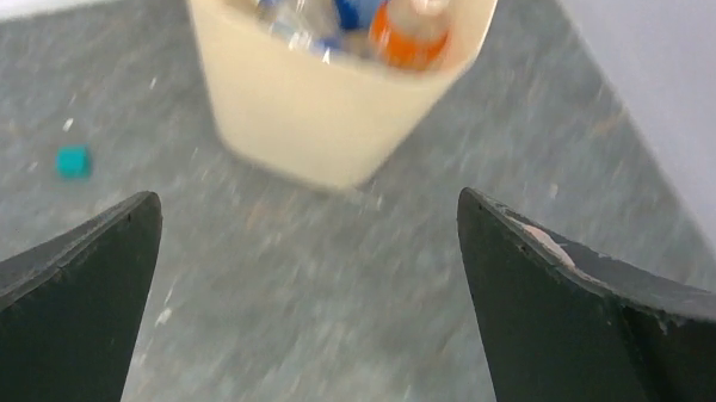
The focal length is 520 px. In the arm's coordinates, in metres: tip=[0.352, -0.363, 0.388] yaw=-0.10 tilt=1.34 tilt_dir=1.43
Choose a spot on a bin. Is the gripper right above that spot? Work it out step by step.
Bin: pixel (314, 118)
Where the gripper would land: (257, 332)
Gap right in the image ≈ 0.032 m
Gap up in the image ≈ 0.136 m
Image right, in the arm's axes = (cos(yaw), sin(yaw)) = (cos(-0.10), sin(-0.10)) = (0.995, -0.100)
Image up, in the arm's axes = (-sin(yaw), cos(yaw)) = (0.100, 0.995)
Move = gap right * image right + gap up * image up = 0.032 * (0.995, -0.100) + 0.136 * (0.100, 0.995) = (0.045, 0.132) m
Target = tip + move = (0.352, -0.363) + (0.045, 0.132) = (0.397, -0.231) m
Length of the move = sqrt(0.045^2 + 0.132^2) = 0.139 m
Lined up (within 0.02 m)? 0.139 >= 0.02, so no
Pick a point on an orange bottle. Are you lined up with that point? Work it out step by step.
Orange bottle: pixel (408, 32)
Where the gripper would land: (257, 332)
Gap right in the image ≈ 0.107 m
Gap up in the image ≈ 0.210 m
Image right, in the arm's axes = (cos(yaw), sin(yaw)) = (cos(-0.10), sin(-0.10)) = (0.995, -0.100)
Image up, in the arm's axes = (-sin(yaw), cos(yaw)) = (0.100, 0.995)
Move = gap right * image right + gap up * image up = 0.107 * (0.995, -0.100) + 0.210 * (0.100, 0.995) = (0.127, 0.198) m
Target = tip + move = (0.352, -0.363) + (0.127, 0.198) = (0.479, -0.165) m
Length of the move = sqrt(0.127^2 + 0.198^2) = 0.235 m
Lined up (within 0.02 m)? 0.235 >= 0.02, so no
